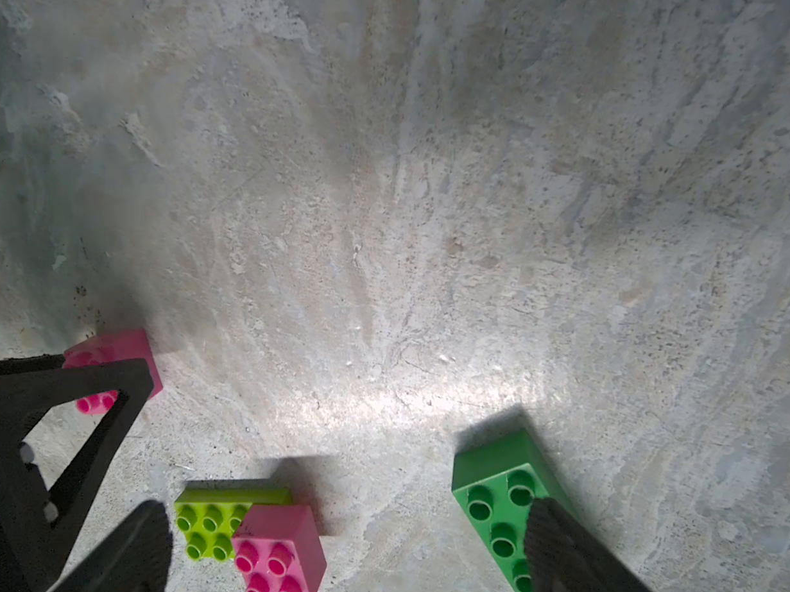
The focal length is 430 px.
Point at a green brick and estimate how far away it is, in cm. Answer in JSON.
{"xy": [212, 510], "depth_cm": 21.4}
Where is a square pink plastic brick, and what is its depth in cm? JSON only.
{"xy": [280, 558], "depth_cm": 17.8}
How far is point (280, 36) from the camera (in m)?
0.159
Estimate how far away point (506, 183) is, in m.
0.150
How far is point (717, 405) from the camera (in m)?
0.148
